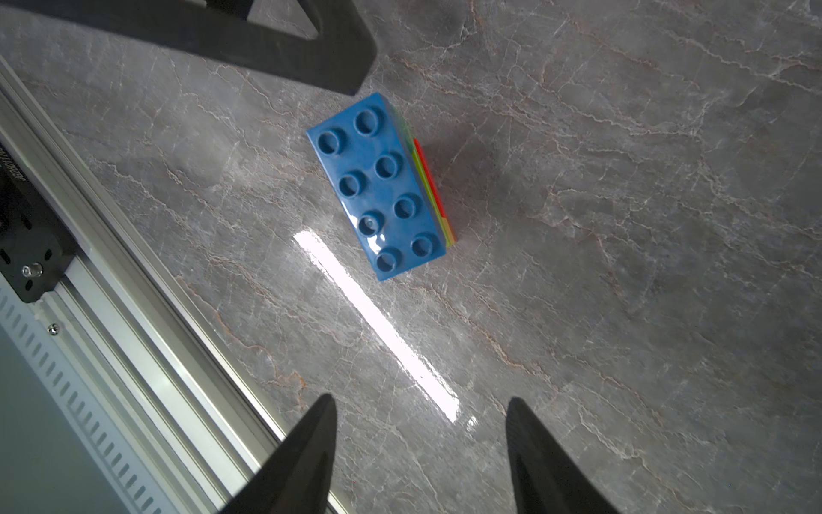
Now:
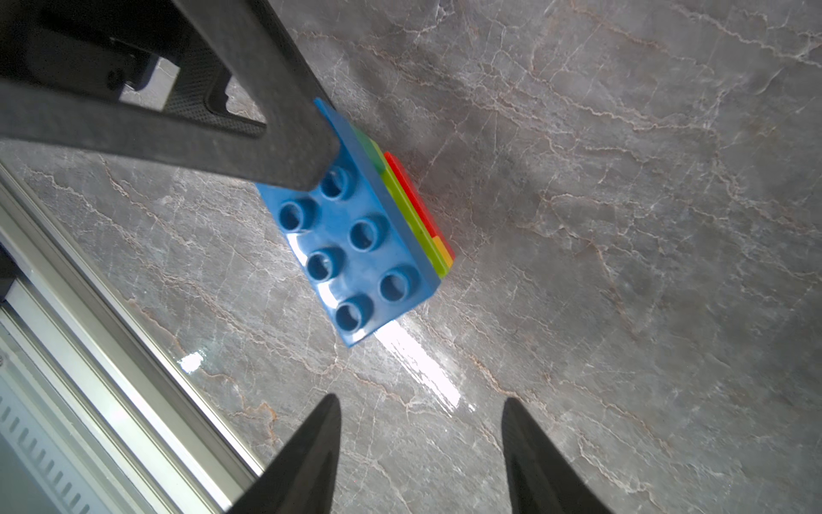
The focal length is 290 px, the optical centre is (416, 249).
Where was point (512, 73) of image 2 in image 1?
[525, 84]
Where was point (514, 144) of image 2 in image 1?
[526, 145]
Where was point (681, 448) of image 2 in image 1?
[671, 418]
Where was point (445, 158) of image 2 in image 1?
[465, 156]
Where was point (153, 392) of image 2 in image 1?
[193, 361]
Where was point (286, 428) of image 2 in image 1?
[313, 396]
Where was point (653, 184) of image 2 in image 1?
[647, 182]
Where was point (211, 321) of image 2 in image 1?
[250, 297]
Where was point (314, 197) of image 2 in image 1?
[366, 173]
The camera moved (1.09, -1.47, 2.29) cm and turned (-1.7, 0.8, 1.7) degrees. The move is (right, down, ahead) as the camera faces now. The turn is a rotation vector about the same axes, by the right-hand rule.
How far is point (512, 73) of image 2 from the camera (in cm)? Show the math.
In image 1: (525, 84)
Lens distortion: small, but non-square pixels can throw off triangulation
Estimated depth ≈ 15.3 cm
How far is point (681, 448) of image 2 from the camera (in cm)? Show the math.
In image 1: (671, 418)
Lens distortion: small, but non-square pixels can throw off triangulation
Estimated depth ≈ 15.3 cm
